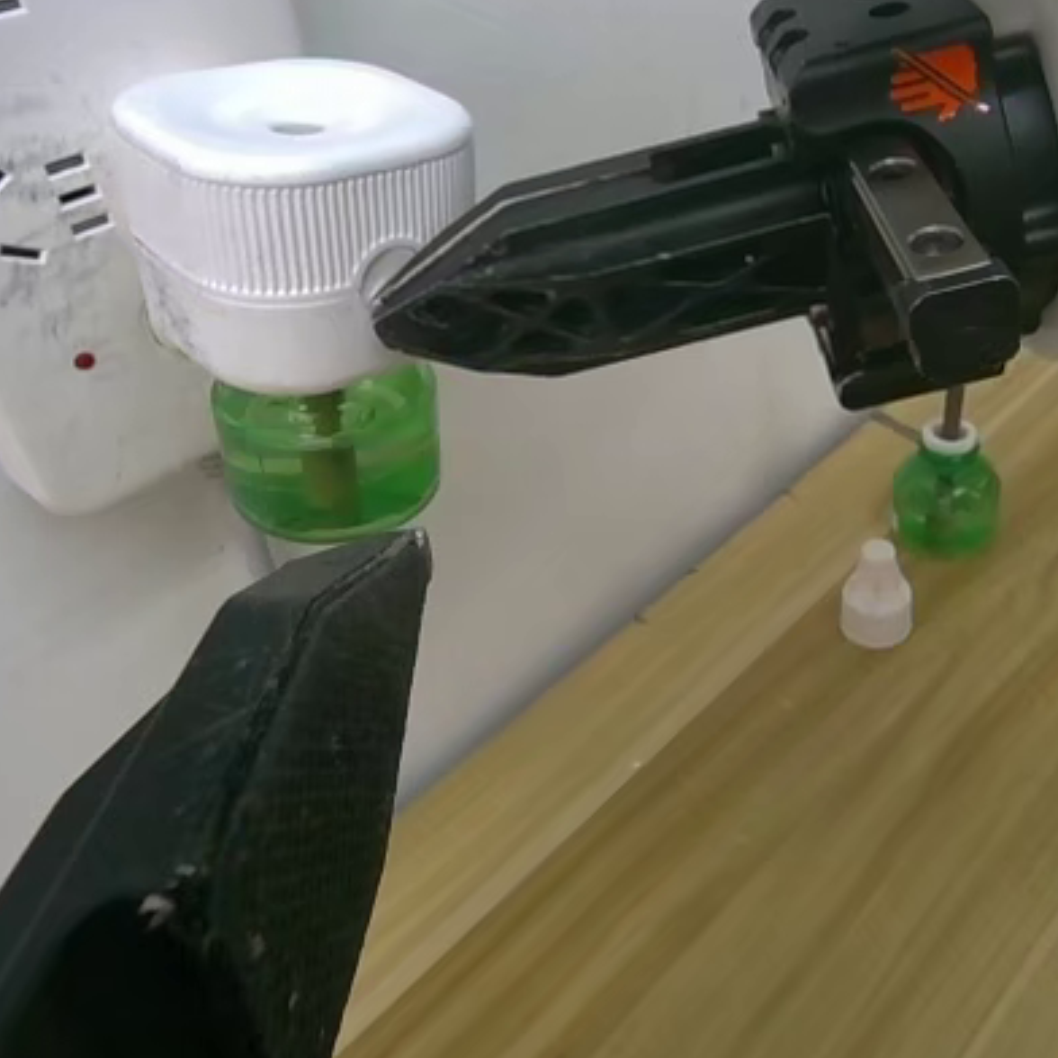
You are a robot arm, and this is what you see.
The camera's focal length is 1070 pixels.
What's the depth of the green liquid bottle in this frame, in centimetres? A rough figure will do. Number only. 21
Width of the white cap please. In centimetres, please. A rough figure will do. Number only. 3
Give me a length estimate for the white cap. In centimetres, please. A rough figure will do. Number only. 4
